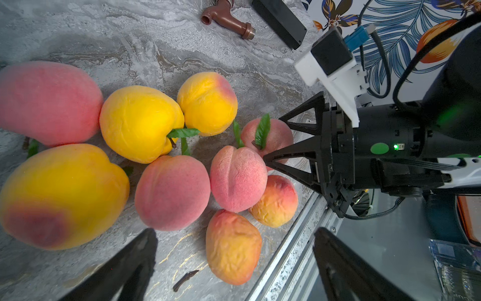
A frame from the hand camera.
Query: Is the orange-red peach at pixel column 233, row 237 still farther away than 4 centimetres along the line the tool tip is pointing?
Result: yes
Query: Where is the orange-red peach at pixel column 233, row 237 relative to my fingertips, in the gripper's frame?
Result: left by 0.4 centimetres / down by 8.6 centimetres / forward by 6.1 centimetres
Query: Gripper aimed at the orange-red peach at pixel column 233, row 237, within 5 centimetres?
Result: no
